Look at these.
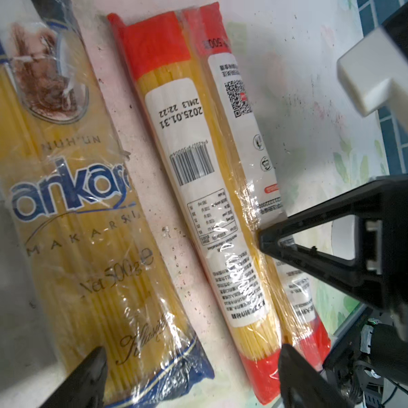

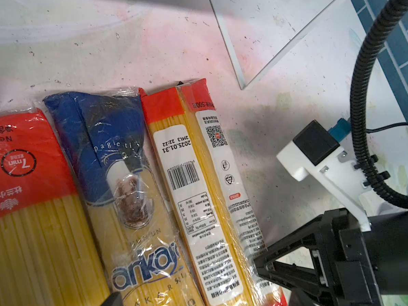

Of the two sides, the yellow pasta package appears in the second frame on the left.
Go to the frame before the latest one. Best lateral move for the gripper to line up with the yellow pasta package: left.
